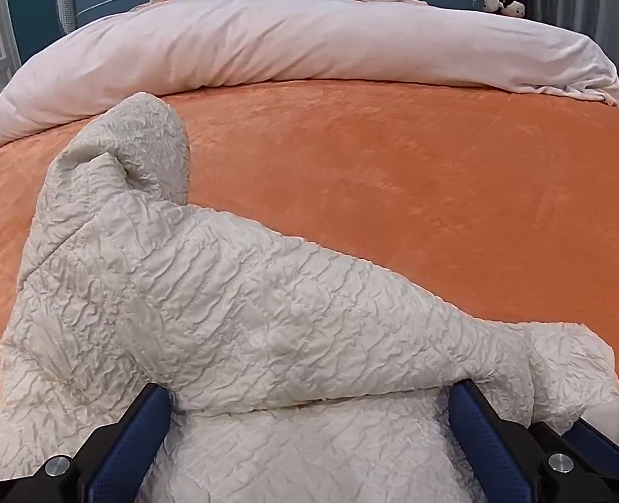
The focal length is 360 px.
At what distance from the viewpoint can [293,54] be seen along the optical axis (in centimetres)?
62.1

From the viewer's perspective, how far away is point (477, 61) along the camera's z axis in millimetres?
629

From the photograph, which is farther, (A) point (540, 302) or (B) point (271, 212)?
(B) point (271, 212)

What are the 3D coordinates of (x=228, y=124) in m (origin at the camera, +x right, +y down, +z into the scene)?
(-0.113, -0.180, 0.487)

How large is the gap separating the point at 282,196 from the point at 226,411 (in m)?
0.237

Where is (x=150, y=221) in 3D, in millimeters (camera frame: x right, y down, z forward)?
(-56, -11, 120)

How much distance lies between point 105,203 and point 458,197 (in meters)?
0.290

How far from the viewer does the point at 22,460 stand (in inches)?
3.10

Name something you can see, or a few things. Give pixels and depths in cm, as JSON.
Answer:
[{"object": "cream garment", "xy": [250, 319], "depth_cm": 11.2}]

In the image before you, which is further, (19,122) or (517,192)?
(19,122)

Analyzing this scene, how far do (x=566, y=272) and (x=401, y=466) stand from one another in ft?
0.758

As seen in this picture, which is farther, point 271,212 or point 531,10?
point 531,10

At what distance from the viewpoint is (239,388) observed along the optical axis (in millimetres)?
108

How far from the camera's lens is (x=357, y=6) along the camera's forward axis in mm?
609

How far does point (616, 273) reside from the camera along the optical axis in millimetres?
232

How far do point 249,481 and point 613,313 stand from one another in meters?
0.270

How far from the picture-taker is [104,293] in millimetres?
111

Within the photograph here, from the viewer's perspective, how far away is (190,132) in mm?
482
